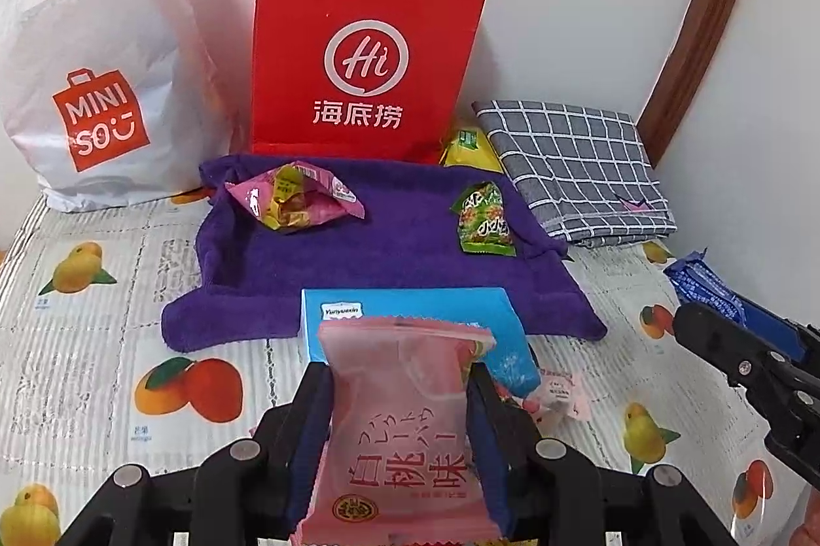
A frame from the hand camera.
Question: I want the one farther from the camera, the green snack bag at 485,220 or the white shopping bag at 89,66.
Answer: the green snack bag

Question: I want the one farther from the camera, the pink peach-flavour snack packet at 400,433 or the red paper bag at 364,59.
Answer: the red paper bag

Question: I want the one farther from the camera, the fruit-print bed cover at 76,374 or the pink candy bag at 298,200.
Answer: the pink candy bag

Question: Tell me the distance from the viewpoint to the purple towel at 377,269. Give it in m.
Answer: 0.371 metres

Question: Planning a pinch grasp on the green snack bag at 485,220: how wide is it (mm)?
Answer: 53 millimetres

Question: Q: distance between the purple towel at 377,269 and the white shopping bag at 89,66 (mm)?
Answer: 331 millimetres

